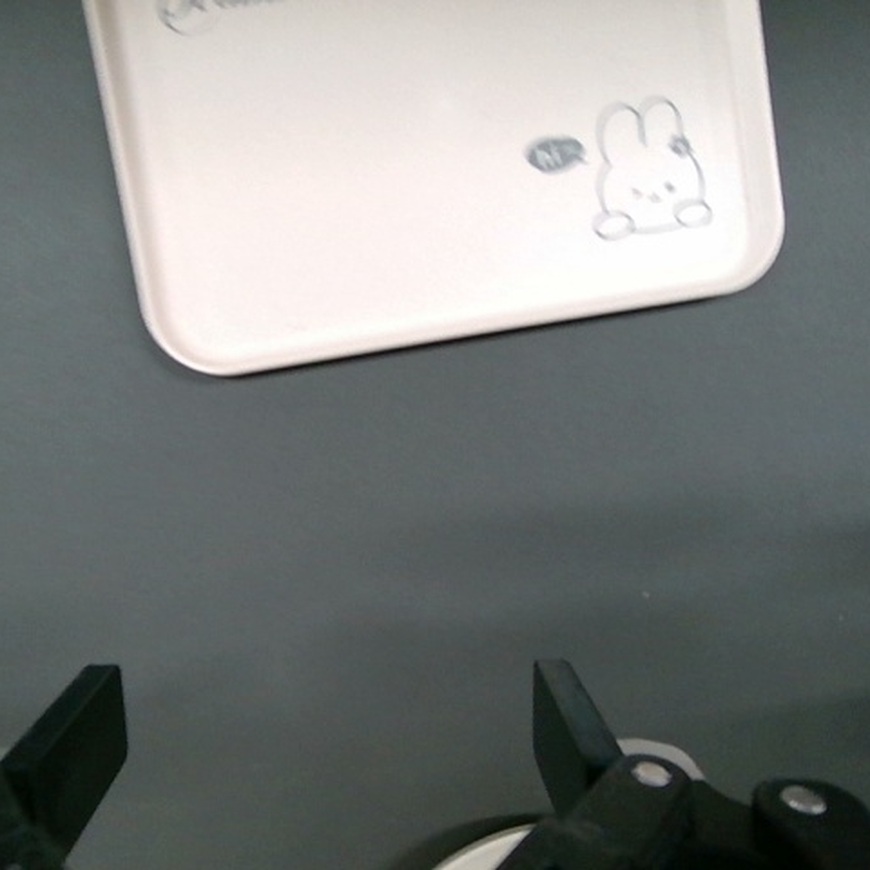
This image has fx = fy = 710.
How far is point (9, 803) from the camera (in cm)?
10.4
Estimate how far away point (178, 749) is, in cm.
34.6
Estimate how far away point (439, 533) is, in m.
0.35
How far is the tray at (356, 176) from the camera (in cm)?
34.4
